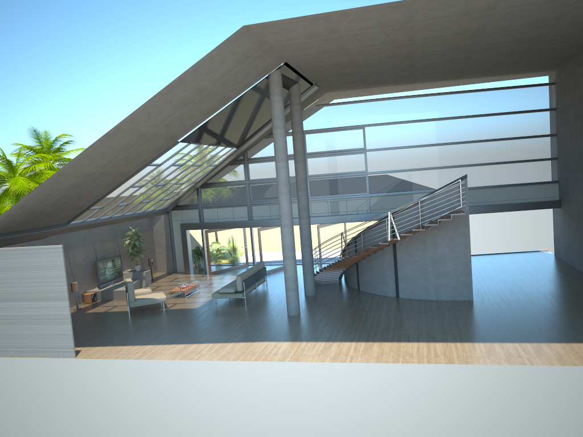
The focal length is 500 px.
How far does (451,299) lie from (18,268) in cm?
1164

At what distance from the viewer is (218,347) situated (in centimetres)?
1214

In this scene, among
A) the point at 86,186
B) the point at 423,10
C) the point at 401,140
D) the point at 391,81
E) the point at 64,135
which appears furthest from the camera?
the point at 64,135

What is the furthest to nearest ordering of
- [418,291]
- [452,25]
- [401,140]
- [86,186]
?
[401,140]
[418,291]
[86,186]
[452,25]

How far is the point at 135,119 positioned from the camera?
11639mm

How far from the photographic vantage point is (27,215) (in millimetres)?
13370

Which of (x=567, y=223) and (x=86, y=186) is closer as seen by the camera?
(x=86, y=186)

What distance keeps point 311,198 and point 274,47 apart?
29.1 feet

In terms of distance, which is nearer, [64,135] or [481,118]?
[481,118]

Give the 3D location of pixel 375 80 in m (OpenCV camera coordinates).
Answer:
(2.98, -4.90, 17.90)

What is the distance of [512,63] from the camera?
16.7 meters

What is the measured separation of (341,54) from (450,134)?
771 cm

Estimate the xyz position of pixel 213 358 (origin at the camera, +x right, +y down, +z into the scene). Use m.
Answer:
(-1.76, 3.17, 11.41)

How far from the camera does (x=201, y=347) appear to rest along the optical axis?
12.2m

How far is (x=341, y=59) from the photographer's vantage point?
14.2 meters

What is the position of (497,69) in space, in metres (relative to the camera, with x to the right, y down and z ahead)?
(7.18, -5.20, 17.56)

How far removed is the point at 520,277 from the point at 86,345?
1362 centimetres

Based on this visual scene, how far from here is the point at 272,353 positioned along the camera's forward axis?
37.6ft

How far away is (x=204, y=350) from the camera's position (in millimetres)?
12015

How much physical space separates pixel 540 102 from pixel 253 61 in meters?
12.4

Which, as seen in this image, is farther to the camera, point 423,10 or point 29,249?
point 29,249

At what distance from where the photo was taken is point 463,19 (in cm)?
1115

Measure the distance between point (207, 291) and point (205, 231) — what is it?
3.69m
